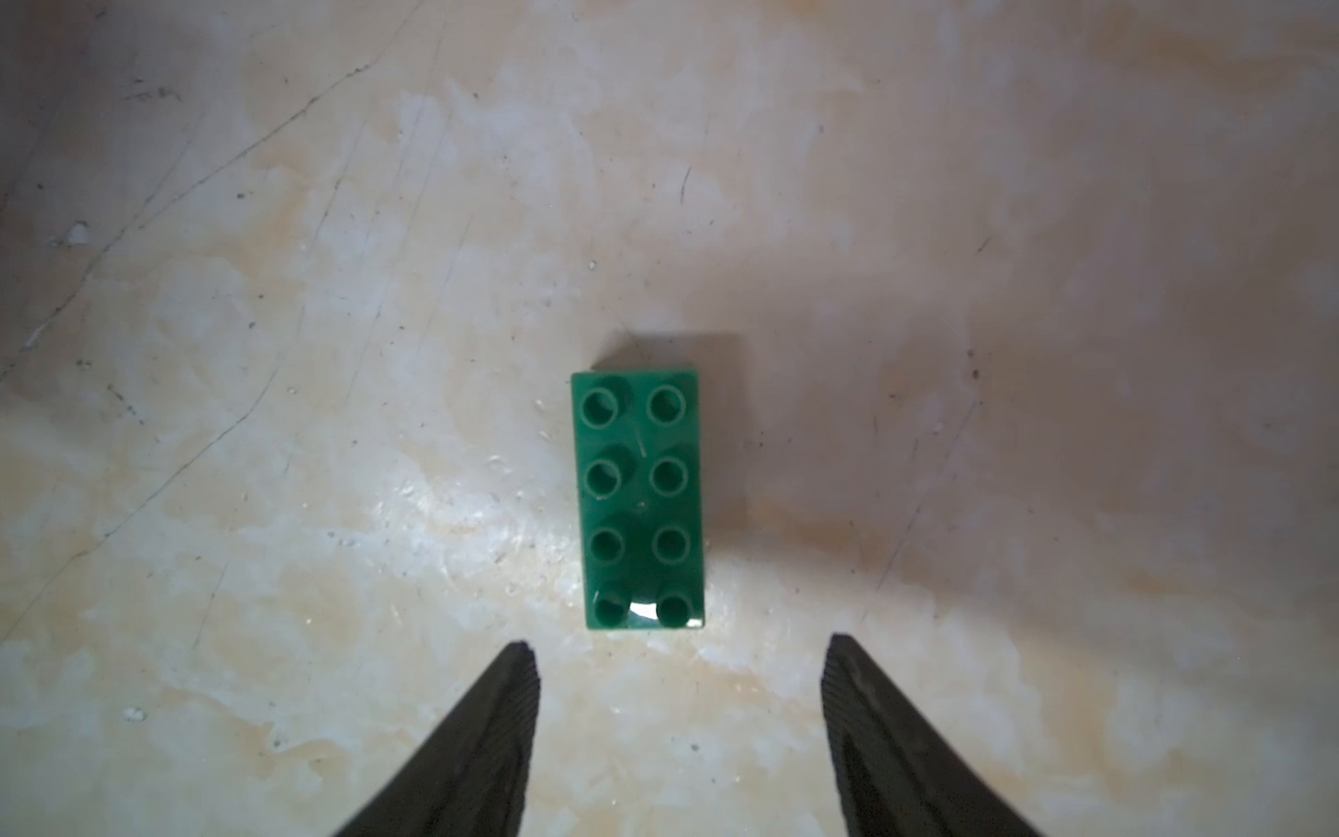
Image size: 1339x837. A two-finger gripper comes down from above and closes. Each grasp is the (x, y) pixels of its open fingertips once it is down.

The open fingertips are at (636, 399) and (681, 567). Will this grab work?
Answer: No

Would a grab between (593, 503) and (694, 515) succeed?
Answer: No

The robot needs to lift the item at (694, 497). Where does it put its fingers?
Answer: [[550, 492], [738, 488]]

